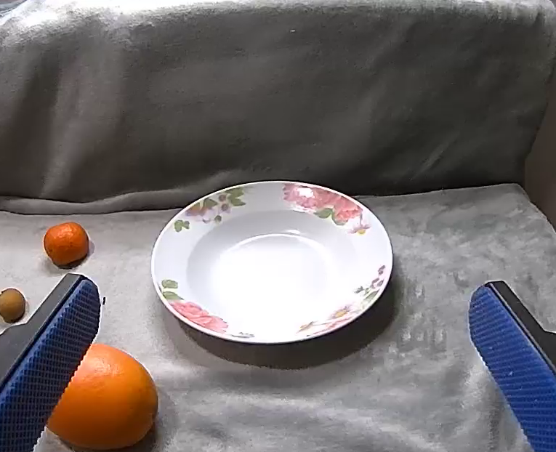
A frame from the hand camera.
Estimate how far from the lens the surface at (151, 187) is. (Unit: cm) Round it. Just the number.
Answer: 43
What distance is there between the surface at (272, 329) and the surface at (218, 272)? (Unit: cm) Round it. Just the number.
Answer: 8
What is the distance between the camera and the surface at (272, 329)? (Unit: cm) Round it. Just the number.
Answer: 29
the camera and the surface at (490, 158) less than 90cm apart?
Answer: yes
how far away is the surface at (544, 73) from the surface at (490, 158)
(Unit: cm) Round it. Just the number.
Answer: 10
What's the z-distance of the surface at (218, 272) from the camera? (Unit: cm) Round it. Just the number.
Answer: 35
